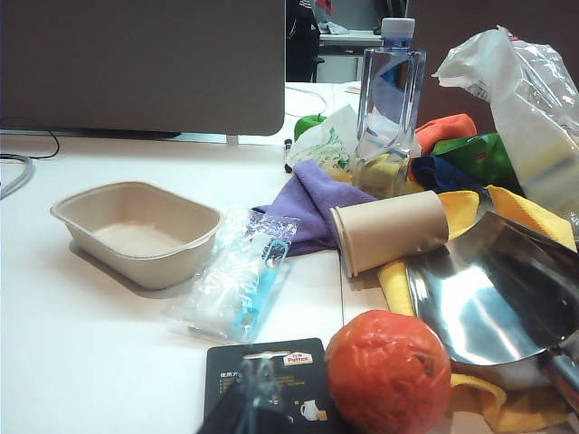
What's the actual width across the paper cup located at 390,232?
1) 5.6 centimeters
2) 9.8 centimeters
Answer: 1) 5.6 centimeters
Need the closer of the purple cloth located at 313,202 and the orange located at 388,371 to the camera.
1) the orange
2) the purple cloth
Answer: 1) the orange
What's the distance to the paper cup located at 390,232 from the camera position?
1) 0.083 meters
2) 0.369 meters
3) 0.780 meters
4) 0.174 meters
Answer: 2) 0.369 meters
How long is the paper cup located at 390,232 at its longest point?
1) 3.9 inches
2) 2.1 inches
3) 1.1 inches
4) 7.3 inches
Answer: 1) 3.9 inches
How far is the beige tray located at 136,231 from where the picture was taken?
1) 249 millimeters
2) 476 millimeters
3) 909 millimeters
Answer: 2) 476 millimeters
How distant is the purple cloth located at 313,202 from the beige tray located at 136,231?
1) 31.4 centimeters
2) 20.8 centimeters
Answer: 2) 20.8 centimeters
